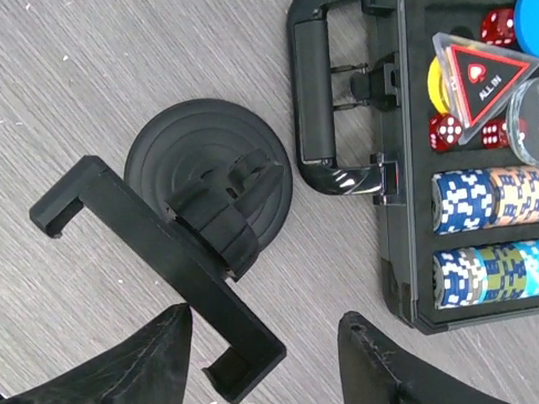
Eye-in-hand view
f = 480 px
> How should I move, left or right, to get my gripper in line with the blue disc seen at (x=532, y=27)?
Relative to the gripper, the blue disc seen at (x=532, y=27) is on the right.
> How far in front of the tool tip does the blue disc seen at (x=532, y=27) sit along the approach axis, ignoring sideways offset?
Along the gripper's pointing direction, the blue disc seen at (x=532, y=27) lies ahead of the fingertips by 23 cm.
